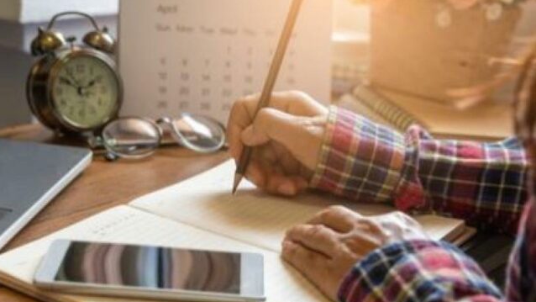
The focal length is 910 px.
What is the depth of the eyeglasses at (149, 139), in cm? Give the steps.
Endpoints: (89, 140), (225, 132)
Actual size: about 16.6 cm
Apparent size = sqrt((225 - 89)^2 + (140 - 132)^2) = 136 px
Distance from the camera = focal length * actual size / apparent size = 910 * 16.6 / 136 = 111.1 cm
